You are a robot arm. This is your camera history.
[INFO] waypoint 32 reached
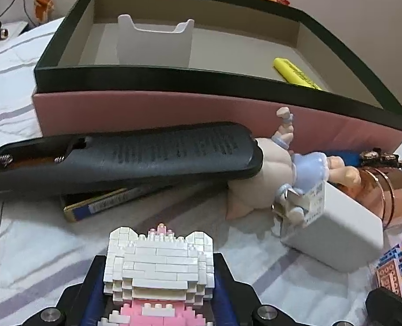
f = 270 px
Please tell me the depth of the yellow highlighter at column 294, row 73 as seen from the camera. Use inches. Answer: 10.0
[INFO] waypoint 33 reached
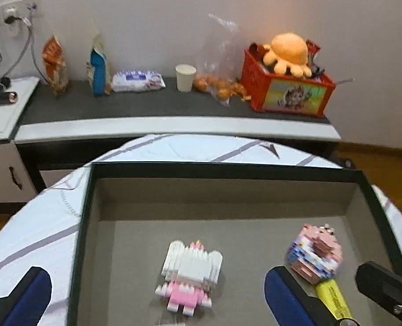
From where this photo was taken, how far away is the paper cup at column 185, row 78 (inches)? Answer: 38.2
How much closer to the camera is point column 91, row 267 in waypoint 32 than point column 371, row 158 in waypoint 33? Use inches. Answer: 60.1
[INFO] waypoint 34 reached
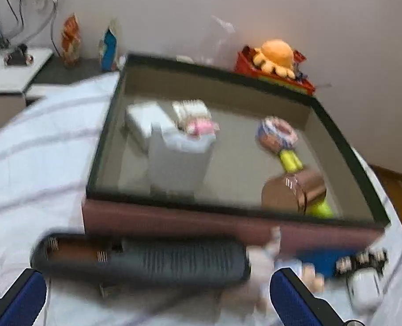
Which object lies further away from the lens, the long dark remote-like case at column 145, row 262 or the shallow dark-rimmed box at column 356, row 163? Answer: shallow dark-rimmed box
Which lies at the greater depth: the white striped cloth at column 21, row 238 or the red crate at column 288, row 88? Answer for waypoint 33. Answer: red crate
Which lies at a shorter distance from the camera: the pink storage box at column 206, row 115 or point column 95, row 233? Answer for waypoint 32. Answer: point column 95, row 233
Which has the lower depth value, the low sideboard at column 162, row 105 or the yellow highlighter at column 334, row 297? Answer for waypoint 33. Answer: yellow highlighter
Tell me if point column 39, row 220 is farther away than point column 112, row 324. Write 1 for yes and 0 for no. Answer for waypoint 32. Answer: 1
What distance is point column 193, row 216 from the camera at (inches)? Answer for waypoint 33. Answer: 10.0
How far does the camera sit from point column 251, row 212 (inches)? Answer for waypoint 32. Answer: 6.0
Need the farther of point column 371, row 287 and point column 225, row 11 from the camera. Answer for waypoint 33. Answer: point column 225, row 11
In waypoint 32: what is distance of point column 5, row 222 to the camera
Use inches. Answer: 4.3
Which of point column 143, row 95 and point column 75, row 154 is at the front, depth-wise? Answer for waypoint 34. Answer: point column 75, row 154
